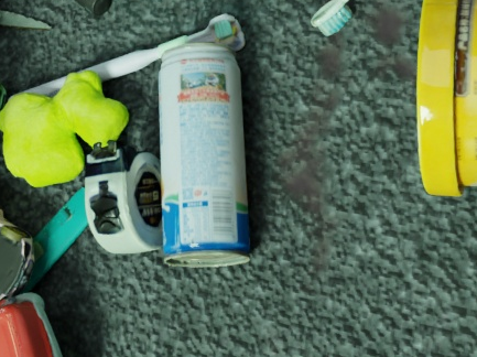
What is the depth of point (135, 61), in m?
0.698
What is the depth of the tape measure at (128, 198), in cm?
64.5
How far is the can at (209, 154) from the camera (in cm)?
63.5
